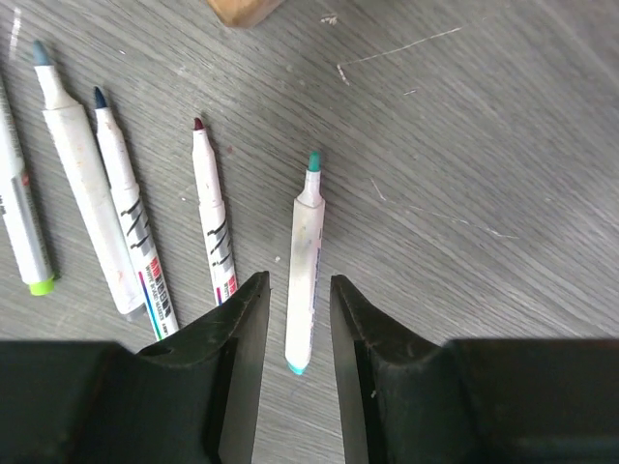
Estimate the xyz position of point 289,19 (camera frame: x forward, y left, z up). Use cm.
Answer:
(12.7, 0.5, 7.3)

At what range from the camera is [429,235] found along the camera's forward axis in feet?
0.56

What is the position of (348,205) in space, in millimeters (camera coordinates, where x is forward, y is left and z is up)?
(161, -19, 13)

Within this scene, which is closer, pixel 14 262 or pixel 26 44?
pixel 26 44

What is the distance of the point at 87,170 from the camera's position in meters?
0.14

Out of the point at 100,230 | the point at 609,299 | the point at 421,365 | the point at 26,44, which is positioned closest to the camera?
the point at 421,365

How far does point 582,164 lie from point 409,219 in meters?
0.08

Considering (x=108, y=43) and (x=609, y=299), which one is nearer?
(x=108, y=43)

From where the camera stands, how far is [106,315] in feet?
0.59

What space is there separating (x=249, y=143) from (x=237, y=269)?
58mm

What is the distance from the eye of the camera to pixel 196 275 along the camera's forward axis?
0.17m

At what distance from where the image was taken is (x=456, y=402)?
0.114ft

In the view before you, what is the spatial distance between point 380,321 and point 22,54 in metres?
0.14

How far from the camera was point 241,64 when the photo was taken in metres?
0.13

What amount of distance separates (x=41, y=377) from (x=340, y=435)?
23.6 cm

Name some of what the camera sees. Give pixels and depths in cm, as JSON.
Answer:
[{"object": "teal-tipped marker", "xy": [306, 261], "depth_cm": 16.5}]

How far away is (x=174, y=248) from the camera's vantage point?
0.17m

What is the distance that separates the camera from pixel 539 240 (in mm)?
175
